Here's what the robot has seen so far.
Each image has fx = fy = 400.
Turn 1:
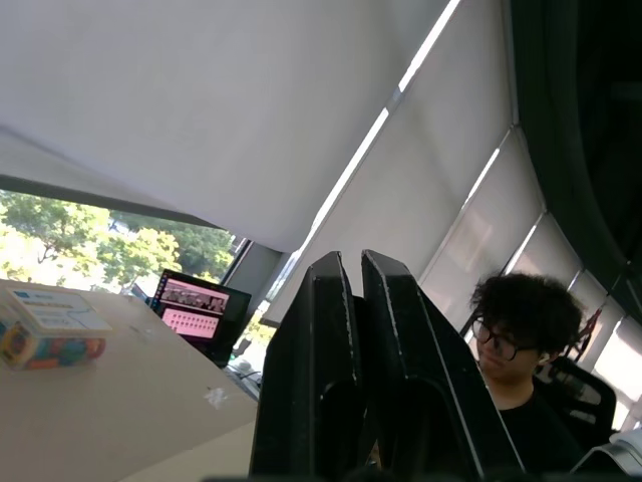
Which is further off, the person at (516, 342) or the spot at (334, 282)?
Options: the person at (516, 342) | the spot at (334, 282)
the person at (516, 342)
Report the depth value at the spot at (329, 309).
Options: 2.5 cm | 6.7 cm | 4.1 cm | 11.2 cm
6.7 cm
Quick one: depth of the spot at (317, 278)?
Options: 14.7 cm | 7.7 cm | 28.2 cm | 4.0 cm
7.7 cm
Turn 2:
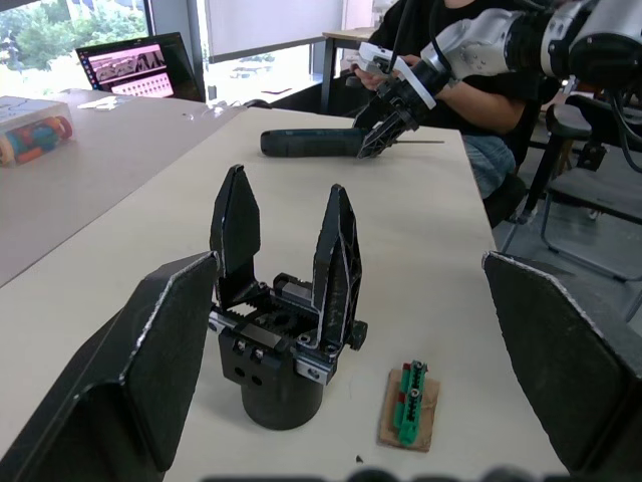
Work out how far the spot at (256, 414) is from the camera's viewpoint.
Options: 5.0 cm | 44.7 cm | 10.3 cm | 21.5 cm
21.5 cm
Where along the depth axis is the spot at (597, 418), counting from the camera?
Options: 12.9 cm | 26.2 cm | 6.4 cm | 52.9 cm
6.4 cm
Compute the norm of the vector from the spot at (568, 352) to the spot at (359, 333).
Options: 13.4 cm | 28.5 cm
13.4 cm
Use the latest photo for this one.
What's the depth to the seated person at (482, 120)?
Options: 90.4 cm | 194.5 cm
90.4 cm
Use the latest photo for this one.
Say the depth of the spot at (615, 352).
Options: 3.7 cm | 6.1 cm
6.1 cm
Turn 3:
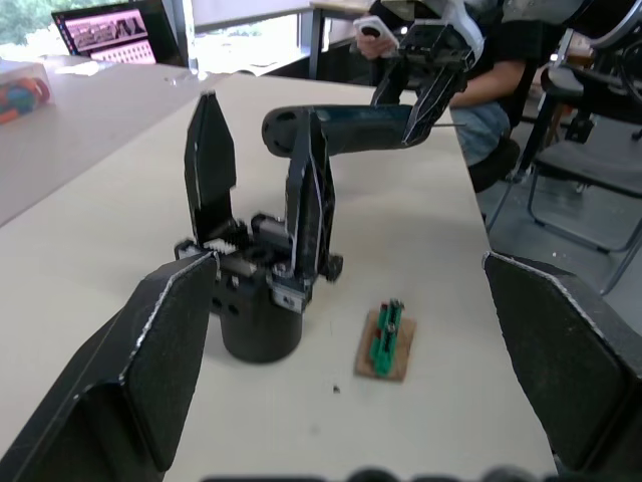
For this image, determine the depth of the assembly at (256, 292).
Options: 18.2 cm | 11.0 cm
18.2 cm
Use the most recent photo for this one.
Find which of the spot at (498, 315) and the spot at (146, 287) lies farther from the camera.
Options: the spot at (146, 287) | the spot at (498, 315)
the spot at (498, 315)
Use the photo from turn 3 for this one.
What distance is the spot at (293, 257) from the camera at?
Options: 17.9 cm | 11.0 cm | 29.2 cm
17.9 cm
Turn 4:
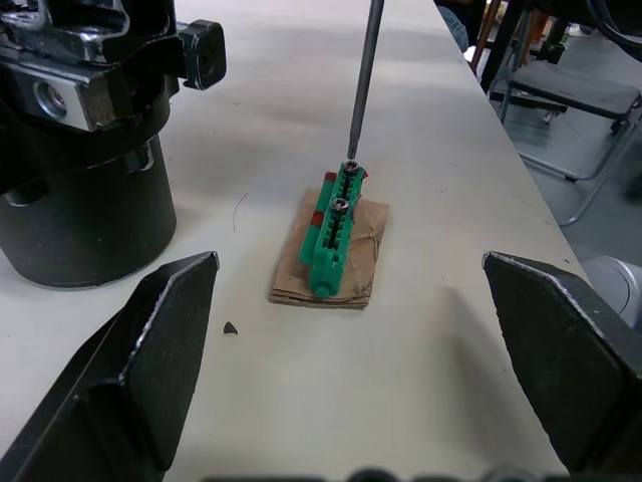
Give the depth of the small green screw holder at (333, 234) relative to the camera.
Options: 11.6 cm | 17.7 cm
11.6 cm
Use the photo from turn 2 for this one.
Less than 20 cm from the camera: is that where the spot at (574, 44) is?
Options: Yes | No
No
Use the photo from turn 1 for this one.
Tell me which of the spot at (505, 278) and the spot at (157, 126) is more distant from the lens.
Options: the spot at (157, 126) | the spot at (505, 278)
the spot at (505, 278)
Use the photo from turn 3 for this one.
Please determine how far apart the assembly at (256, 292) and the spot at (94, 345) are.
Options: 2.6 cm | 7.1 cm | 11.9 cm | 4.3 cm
11.9 cm
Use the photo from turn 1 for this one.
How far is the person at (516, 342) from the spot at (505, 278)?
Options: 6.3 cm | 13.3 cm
13.3 cm
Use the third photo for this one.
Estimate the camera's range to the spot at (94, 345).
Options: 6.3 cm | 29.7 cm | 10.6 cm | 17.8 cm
6.3 cm
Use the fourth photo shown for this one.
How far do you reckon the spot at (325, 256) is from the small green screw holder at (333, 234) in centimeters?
1.2 cm
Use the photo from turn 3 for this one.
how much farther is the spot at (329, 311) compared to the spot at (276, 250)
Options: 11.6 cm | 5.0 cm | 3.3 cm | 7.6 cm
5.0 cm
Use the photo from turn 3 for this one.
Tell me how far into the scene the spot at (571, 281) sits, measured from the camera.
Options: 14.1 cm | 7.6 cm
7.6 cm
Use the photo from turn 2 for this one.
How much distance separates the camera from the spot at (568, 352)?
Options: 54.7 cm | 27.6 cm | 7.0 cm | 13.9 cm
7.0 cm
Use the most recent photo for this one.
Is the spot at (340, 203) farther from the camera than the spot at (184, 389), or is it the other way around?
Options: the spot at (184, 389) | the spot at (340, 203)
the spot at (340, 203)
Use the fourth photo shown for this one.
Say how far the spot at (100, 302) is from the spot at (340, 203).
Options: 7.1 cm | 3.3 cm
7.1 cm
